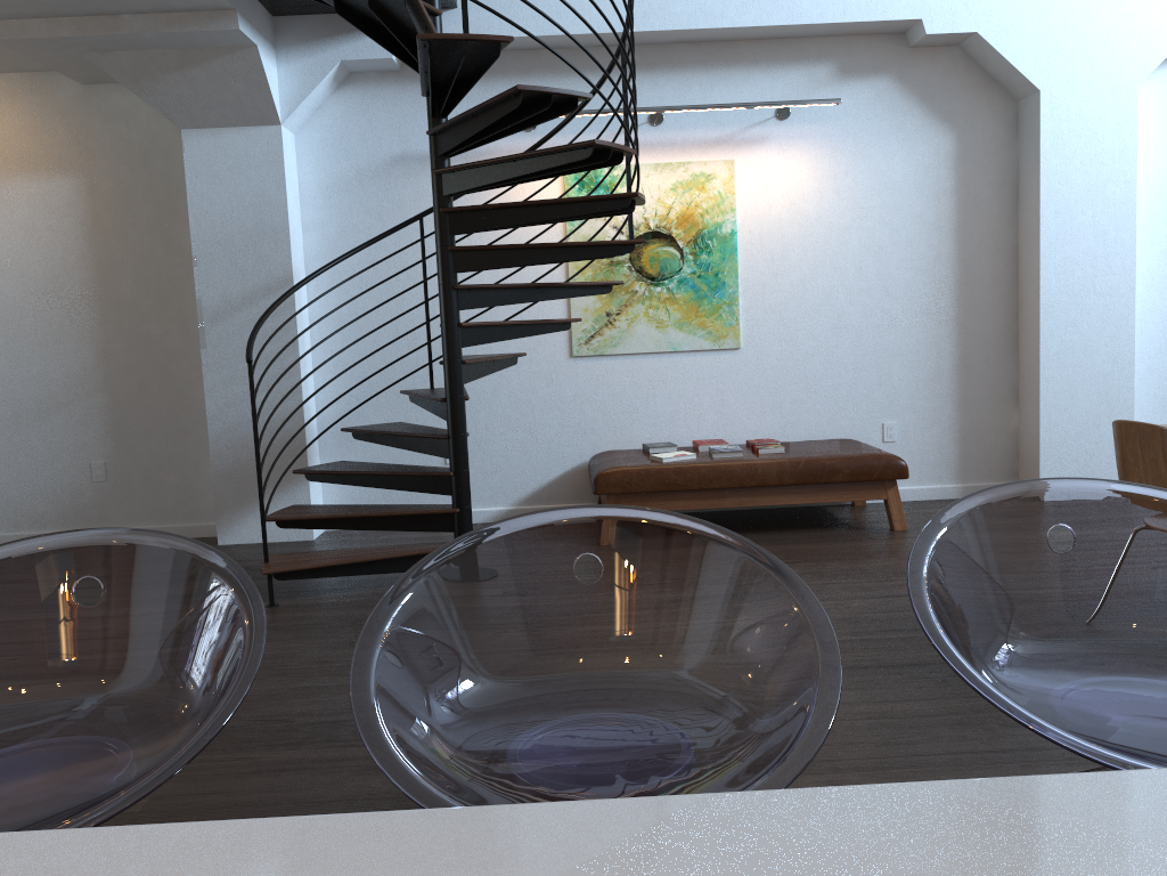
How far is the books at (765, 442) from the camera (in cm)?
637.0
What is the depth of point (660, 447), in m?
6.354
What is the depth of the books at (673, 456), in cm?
597.4
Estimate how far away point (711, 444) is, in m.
6.340
